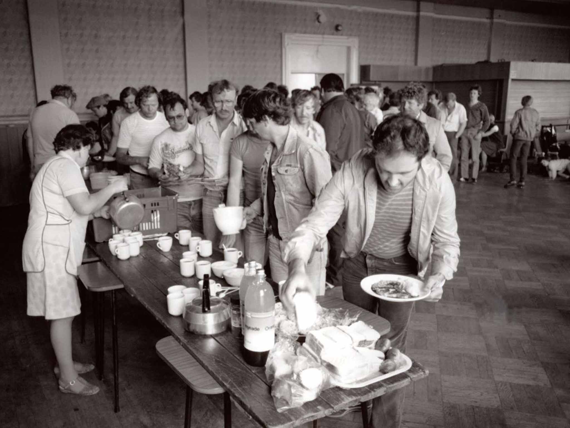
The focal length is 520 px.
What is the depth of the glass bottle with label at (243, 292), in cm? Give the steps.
Endpoints: (257, 262), (241, 333)
Real size ~ 24.2 cm
Size in the image = sqrt((257 - 241)**2 + (333 - 262)**2) = 73 px
Depth = focal length * real size / size in the image = 520 * 24.2 / 73 = 172.4 cm
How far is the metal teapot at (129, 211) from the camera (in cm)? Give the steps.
Endpoints: (127, 192), (127, 229)
Real size ~ 22.0 cm
Size in the image = 229 - 192 = 37 px
Depth = focal length * real size / size in the image = 520 * 22.0 / 37 = 309.2 cm
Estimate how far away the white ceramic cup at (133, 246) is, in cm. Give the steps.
Endpoints: (130, 236), (136, 256)
Real size ~ 11.4 cm
Size in the image = sqrt((136 - 130)**2 + (256 - 236)**2) = 21 px
Depth = focal length * real size / size in the image = 520 * 11.4 / 21 = 282.3 cm
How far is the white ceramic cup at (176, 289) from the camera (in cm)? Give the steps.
Endpoints: (167, 290), (186, 288)
Real size ~ 8.1 cm
Size in the image = sqrt((186 - 167)**2 + (290 - 288)**2) = 19 px
Depth = focal length * real size / size in the image = 520 * 8.1 / 19 = 221.7 cm
